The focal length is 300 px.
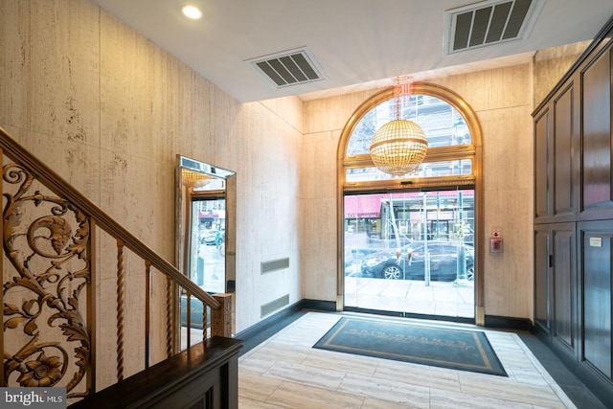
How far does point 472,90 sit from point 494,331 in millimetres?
3873

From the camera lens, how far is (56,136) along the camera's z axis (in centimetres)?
210

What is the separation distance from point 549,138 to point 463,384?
3184mm

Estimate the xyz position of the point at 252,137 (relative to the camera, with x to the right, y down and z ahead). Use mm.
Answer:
(-807, -999, 4438)

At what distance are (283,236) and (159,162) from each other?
272 cm

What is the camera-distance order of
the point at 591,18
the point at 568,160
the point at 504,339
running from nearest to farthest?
the point at 591,18 < the point at 568,160 < the point at 504,339

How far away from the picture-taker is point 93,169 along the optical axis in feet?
7.64

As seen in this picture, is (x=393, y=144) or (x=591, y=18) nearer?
(x=591, y=18)

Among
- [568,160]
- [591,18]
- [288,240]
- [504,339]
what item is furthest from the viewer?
[288,240]

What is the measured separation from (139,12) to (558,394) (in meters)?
5.09

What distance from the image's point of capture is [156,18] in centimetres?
251

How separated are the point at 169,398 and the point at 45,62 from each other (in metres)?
2.30

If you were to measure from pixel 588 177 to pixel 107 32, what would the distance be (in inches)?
177

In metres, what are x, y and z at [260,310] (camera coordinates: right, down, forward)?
(-0.70, 1.60, 4.49)

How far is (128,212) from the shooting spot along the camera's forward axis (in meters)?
2.59

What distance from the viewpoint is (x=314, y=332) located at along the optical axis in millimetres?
4512

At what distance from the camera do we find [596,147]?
2.73 meters

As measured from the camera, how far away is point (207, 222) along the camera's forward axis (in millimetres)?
3584

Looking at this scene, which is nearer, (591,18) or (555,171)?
(591,18)

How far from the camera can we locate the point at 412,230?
532cm

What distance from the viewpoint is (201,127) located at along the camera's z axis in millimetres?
3461

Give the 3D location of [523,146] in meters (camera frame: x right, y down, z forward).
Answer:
(3.39, -0.91, 4.66)

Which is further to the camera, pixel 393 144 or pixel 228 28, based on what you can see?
pixel 393 144
